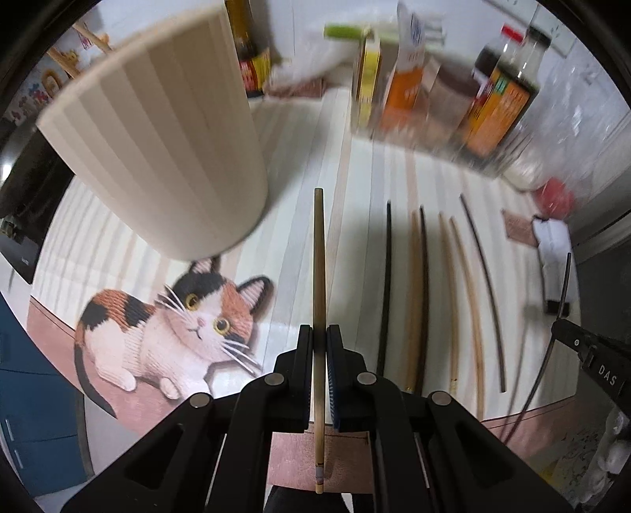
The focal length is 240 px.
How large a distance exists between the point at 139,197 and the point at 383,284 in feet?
0.705

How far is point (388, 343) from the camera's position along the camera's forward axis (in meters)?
0.206

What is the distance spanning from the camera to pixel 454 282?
226 mm

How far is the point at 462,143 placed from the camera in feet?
0.813

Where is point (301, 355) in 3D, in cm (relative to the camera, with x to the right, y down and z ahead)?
(-0.6, 3.6, 9.4)

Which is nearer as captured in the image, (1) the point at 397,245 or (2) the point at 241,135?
(2) the point at 241,135

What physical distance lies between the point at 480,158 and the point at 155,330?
1.482 ft

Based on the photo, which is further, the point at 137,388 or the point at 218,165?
the point at 137,388

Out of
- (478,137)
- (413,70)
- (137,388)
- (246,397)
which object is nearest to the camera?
(246,397)

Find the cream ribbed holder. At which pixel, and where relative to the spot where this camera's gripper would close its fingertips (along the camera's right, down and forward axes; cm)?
(166, 130), offset (-7.9, -10.6, -3.8)

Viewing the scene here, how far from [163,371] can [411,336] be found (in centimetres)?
24.5

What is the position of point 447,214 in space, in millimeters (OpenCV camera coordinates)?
(155, -63, 251)

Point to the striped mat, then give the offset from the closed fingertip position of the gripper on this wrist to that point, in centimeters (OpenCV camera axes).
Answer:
(355, 245), offset (3.8, -5.7, 10.6)

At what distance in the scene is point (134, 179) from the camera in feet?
0.341

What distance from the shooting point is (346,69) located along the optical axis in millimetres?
288

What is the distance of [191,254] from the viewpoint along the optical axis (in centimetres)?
20.6

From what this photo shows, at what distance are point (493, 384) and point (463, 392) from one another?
4.5cm

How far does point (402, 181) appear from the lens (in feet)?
0.865

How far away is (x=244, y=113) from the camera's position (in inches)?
5.75

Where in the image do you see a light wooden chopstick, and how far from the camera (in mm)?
(318,276), 133 mm
